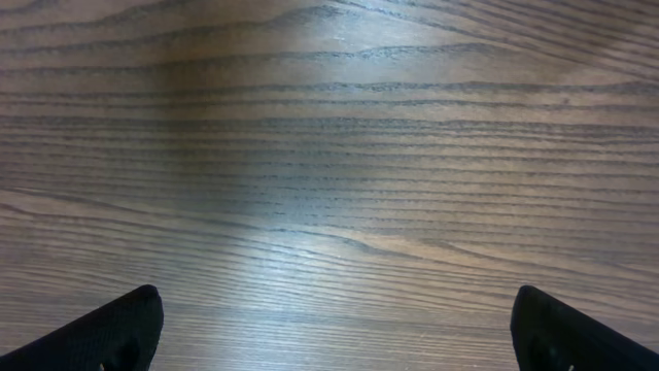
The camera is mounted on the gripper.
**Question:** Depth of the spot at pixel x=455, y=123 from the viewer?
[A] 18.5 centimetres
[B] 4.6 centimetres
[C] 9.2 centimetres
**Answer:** A

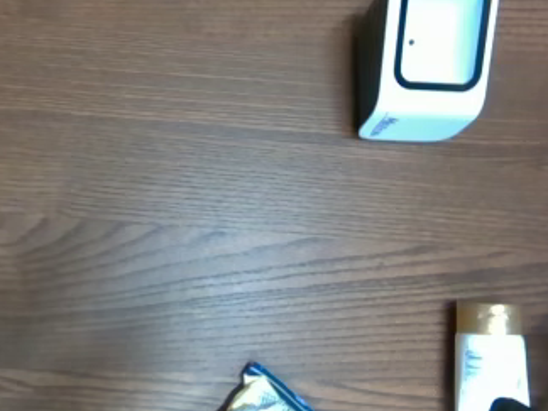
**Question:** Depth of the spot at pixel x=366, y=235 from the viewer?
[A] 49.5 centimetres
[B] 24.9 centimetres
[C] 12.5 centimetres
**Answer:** A

